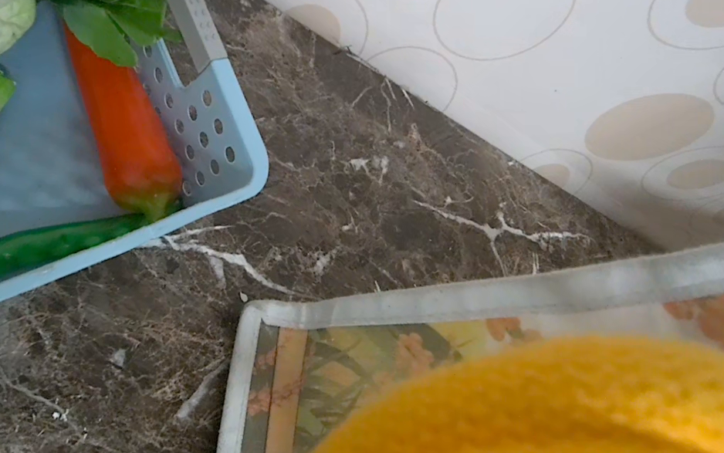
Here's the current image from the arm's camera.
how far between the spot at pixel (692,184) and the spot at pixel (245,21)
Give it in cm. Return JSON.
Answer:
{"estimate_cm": 53.3}
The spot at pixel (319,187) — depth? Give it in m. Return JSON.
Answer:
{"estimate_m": 0.381}
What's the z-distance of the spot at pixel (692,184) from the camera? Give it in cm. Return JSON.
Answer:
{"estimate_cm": 64.7}
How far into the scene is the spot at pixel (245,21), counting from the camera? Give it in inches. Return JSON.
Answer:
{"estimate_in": 14.7}
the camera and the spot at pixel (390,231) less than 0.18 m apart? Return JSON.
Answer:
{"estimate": false}
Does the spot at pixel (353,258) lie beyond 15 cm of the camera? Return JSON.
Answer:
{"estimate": true}
